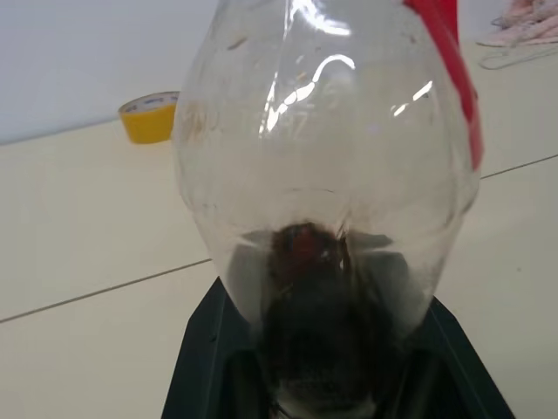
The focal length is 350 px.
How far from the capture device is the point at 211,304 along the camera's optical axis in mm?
72

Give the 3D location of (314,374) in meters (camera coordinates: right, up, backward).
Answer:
(0.006, -0.028, -0.060)

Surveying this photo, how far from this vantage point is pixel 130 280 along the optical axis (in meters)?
0.234

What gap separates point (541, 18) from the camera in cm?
64.1

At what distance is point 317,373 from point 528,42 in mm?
753

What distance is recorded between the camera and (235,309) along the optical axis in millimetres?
65

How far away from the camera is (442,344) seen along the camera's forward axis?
6.7 cm

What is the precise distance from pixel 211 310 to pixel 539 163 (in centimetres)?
29.6

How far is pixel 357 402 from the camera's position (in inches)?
2.48

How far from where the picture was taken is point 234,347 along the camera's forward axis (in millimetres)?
64

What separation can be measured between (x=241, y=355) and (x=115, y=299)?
19.0 cm

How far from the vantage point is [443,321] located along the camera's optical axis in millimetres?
71

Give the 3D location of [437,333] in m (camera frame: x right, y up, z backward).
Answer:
(0.031, -0.024, -0.069)

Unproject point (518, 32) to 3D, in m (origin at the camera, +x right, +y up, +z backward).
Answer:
(0.430, 0.327, -0.620)

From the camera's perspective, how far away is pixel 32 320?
0.721 ft
